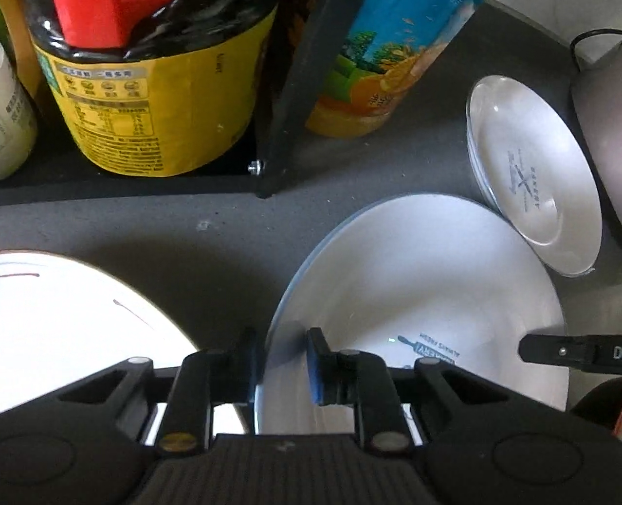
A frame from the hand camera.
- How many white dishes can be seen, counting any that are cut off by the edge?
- There are three white dishes.
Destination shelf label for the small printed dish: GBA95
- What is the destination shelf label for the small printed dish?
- GBA95
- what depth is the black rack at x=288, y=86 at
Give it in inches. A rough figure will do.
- 5 in
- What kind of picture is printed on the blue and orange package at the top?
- It shows orange fruit with green trees against a blue background.
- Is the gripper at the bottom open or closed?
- It is open.
